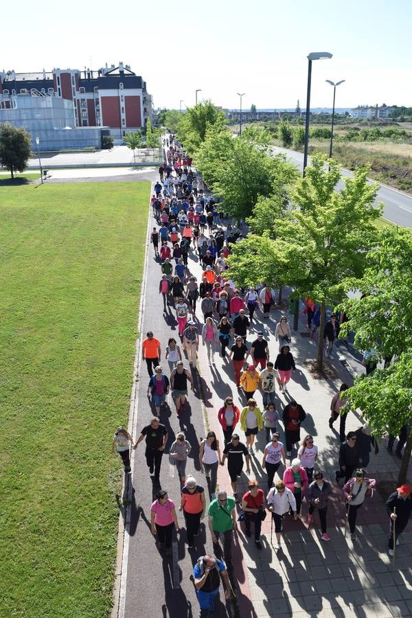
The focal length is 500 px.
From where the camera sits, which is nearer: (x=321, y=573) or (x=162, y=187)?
(x=321, y=573)

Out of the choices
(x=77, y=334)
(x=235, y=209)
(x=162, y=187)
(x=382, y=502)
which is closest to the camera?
(x=382, y=502)

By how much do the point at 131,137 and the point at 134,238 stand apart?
152 feet

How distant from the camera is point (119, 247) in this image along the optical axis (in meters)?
25.6

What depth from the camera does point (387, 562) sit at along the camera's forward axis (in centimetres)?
748

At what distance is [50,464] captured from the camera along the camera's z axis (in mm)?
9656

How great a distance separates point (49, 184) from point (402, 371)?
44445 millimetres

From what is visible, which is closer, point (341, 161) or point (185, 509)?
point (185, 509)

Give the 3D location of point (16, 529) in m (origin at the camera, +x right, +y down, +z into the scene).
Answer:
(-3.06, 3.58, 8.09)

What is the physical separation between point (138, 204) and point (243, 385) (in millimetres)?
27194

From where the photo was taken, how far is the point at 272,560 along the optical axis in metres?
7.52

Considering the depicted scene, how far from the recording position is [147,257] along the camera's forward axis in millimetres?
24000

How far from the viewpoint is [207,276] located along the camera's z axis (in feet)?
56.3

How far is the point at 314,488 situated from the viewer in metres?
7.70

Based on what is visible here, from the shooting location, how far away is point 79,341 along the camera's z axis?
49.4ft

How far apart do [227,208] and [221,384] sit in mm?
11296

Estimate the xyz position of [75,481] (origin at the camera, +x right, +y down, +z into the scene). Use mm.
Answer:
(-2395, 3166, 9195)

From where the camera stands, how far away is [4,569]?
7.36 m

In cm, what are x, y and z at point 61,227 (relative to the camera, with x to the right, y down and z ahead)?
(-870, -490, 3008)

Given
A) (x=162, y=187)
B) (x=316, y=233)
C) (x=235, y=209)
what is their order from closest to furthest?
(x=316, y=233) → (x=235, y=209) → (x=162, y=187)

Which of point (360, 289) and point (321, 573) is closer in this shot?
point (321, 573)

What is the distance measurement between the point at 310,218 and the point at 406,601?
26.7 feet

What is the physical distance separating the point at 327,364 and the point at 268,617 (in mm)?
7840
